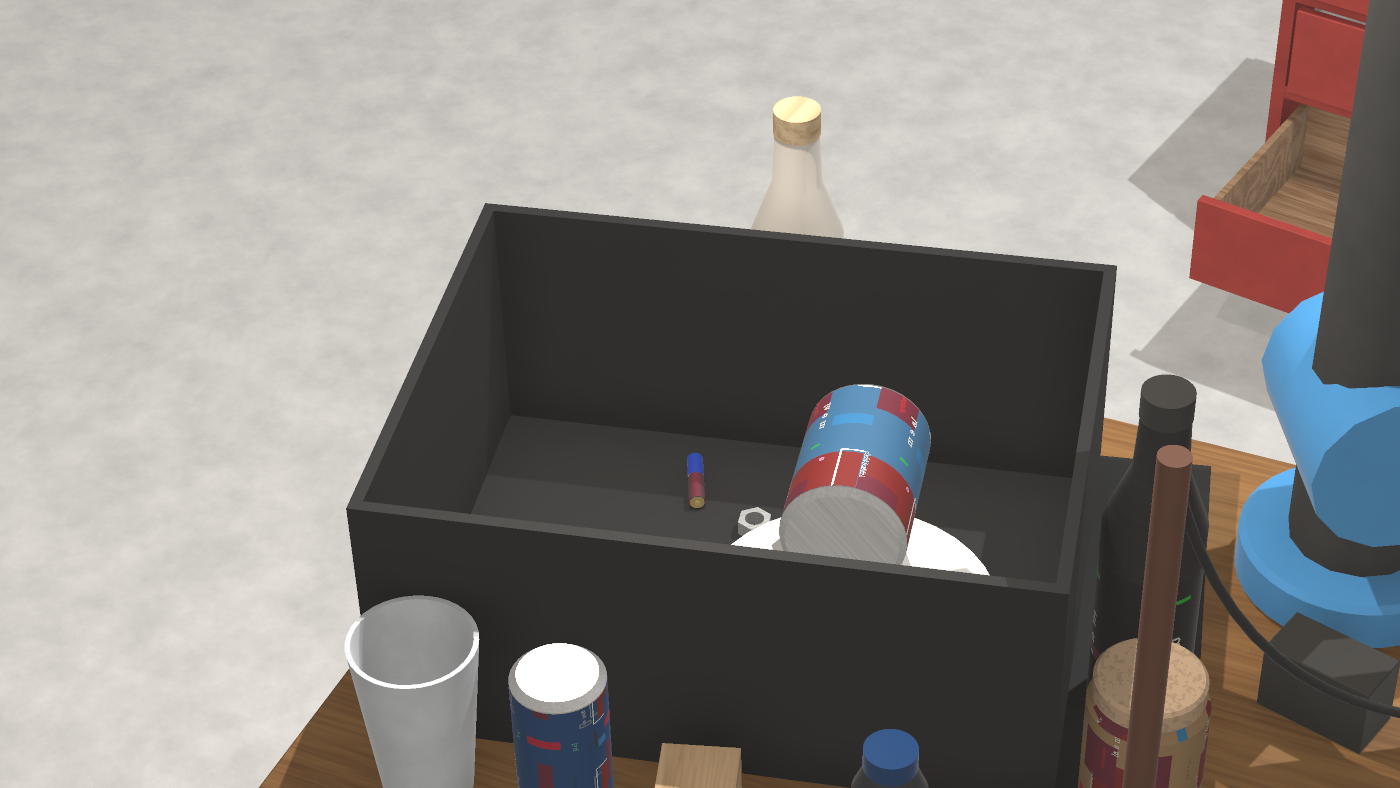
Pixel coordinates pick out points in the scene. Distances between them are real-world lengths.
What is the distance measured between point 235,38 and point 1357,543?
2.345 metres

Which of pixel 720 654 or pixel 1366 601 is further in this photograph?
pixel 1366 601

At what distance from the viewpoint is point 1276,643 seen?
1.628 metres

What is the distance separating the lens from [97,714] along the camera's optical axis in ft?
8.977

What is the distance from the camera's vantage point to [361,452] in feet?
9.972

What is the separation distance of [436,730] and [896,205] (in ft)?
6.282

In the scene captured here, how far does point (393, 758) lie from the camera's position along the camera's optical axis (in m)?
1.569

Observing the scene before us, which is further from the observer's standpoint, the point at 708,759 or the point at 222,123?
the point at 222,123

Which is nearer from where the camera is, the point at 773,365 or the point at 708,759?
the point at 708,759

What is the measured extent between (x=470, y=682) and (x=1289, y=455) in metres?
1.640

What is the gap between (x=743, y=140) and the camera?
349.9 cm

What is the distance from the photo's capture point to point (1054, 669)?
1522 mm

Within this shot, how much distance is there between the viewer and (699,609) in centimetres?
154.7

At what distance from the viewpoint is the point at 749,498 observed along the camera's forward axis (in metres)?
1.807

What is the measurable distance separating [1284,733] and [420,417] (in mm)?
540

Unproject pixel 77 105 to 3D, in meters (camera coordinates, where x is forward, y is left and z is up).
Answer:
(3.596, 0.799, 0.370)

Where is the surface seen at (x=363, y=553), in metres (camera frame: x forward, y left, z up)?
(1.572, 0.189, -0.090)
